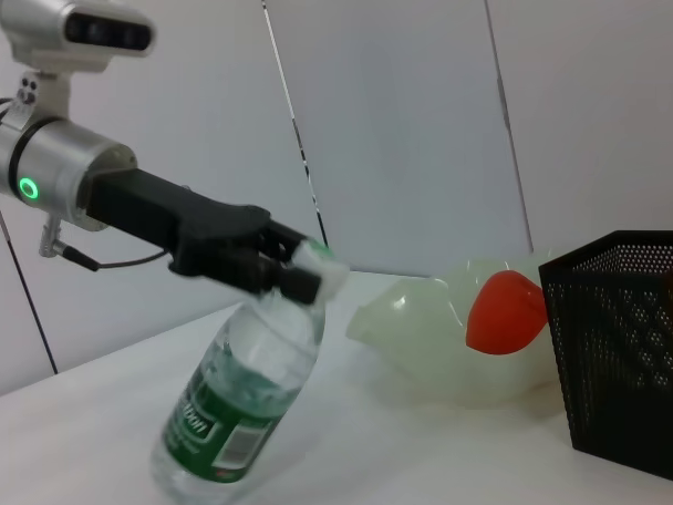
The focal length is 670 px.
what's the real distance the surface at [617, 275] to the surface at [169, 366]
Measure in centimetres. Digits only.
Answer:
55.0
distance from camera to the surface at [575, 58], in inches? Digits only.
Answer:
22.4
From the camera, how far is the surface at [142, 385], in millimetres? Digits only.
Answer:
708
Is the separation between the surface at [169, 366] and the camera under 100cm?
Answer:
yep
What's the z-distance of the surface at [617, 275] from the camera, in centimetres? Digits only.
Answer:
32.7
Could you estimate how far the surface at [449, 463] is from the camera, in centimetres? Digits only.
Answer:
40.5
